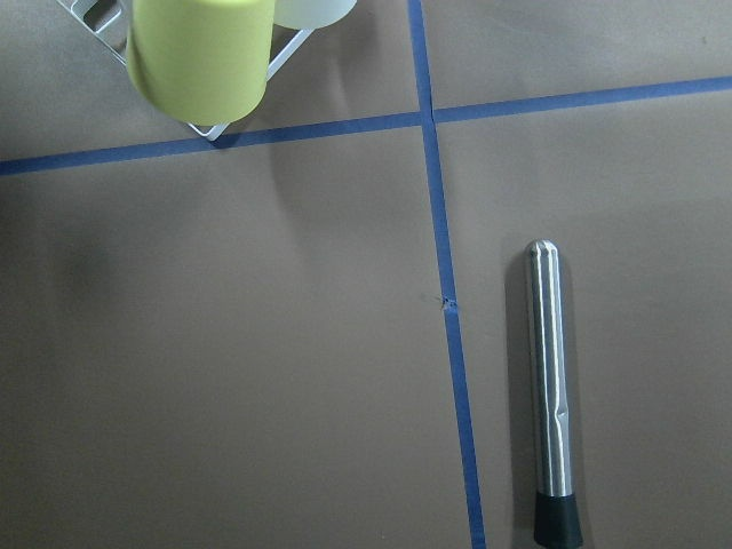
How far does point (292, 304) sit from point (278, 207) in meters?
0.070

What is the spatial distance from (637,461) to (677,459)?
0.029 metres

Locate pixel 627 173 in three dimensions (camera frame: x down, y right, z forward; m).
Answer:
(-0.075, 0.186, 0.380)

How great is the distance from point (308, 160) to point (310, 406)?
17.4 cm

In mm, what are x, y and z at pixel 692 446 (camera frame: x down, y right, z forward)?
(121, 234, 380)

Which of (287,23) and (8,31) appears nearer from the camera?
(287,23)

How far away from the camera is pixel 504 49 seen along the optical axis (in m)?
0.379

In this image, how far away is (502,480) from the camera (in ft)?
1.241

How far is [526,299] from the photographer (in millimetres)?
378

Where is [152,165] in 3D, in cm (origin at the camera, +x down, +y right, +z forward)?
(-7.9, -15.1, 37.6)

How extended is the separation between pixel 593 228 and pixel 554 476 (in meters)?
0.175

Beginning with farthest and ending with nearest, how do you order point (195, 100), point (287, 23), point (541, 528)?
point (541, 528) → point (287, 23) → point (195, 100)

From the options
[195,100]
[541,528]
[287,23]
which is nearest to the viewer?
[195,100]

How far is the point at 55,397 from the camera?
0.375 m

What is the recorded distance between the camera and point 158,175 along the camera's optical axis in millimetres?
376

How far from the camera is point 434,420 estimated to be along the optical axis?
37.8 cm

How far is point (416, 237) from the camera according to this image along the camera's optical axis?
37.8 cm

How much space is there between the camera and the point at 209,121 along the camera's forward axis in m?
0.284

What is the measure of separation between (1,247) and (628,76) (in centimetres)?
46.2

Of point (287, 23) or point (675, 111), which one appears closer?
point (287, 23)

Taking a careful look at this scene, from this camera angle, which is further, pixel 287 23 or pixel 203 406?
pixel 203 406

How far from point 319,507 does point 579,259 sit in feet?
0.837

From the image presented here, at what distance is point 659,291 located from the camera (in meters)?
0.380
